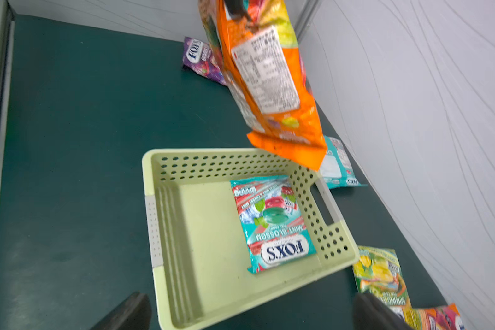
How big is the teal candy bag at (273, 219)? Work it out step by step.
Real span ≈ 15.9 cm
Endpoints: (265, 176), (282, 263)
Apparent span = √((282 - 265)² + (263 - 176)²) = 89 px
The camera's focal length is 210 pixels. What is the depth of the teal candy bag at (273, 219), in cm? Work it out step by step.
Depth = focal length · real span / apparent span = 210 · 15.9 / 89 = 37.5 cm
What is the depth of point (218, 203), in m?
0.389
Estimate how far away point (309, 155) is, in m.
0.259
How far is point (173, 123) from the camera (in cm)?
45.0
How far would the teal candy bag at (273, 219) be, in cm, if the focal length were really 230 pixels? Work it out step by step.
Depth = focal length · real span / apparent span = 230 · 15.9 / 89 = 41.1 cm
